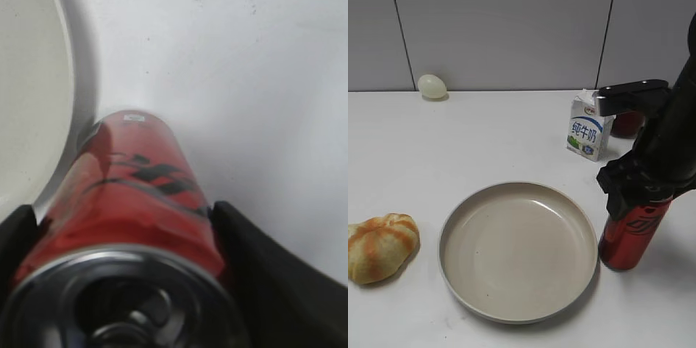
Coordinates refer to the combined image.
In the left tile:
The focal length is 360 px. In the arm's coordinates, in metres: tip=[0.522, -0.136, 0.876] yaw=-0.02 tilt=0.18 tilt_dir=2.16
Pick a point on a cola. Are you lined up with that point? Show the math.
Cola: pixel (134, 196)
Where the gripper would land: (124, 233)
Gap right in the image ~ 0.005 m
Gap up in the image ~ 0.024 m
Image right, in the arm's axes = (cos(yaw), sin(yaw)) = (cos(-0.02), sin(-0.02)) = (1.000, -0.020)
Image up, in the arm's axes = (-sin(yaw), cos(yaw)) = (0.020, 1.000)
Move = gap right * image right + gap up * image up = 0.005 * (1.000, -0.020) + 0.024 * (0.020, 1.000) = (0.005, 0.024) m
New position = tip + move = (0.522, -0.136) + (0.005, 0.024) = (0.527, -0.112) m
Length of the move = sqrt(0.005**2 + 0.024**2) = 0.025 m
Lined up (within 0.02 m)? 0.025 >= 0.02, so no
